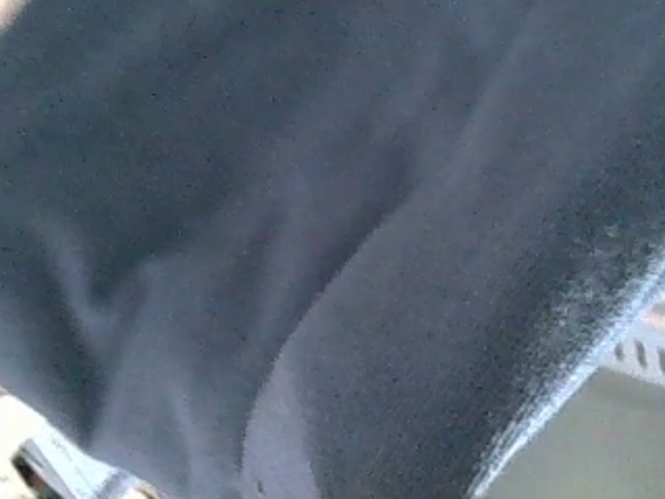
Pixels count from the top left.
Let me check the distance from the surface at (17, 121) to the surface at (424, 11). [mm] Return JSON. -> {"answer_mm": 99}
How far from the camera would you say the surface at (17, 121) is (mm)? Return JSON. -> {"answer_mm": 190}
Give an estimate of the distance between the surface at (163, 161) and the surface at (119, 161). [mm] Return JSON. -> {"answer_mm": 10}
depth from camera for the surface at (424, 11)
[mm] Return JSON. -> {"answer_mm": 195}
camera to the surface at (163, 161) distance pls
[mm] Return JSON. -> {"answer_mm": 193}
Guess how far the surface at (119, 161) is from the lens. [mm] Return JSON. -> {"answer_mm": 192}
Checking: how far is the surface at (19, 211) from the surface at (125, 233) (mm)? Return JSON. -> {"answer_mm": 23}
